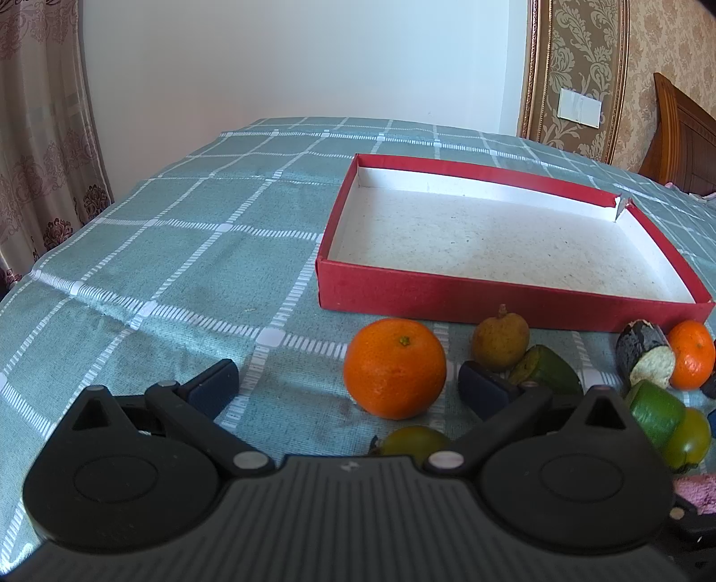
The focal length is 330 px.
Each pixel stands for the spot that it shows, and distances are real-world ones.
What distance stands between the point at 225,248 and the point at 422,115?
76.3 cm

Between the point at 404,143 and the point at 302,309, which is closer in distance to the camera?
the point at 302,309

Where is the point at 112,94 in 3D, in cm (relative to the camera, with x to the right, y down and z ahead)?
(-68.2, -54.5, 65.9)

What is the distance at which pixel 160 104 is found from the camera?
2.341ft

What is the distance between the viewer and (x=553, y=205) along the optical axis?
0.994 ft

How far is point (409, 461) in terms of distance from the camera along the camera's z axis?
0.058 metres

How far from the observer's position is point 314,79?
73.4cm

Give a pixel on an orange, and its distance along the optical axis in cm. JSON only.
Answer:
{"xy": [396, 367], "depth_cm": 12.3}

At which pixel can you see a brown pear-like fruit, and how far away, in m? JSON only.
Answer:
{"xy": [501, 343], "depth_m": 0.144}

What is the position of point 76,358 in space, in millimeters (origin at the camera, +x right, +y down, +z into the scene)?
(-168, 46, 150)

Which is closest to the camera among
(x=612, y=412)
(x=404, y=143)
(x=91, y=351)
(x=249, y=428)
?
(x=612, y=412)

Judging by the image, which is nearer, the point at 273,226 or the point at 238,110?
the point at 273,226

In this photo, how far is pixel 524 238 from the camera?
257 mm

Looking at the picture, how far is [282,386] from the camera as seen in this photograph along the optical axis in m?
0.151

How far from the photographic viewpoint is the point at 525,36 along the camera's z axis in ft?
1.952

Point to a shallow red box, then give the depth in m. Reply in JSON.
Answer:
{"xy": [492, 298], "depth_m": 0.162}

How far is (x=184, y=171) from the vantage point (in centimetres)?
39.3

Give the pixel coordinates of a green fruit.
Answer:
(414, 441)

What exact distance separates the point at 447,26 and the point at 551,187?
67.0 cm

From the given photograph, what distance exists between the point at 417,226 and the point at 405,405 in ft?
0.563

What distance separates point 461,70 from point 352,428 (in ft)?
3.011
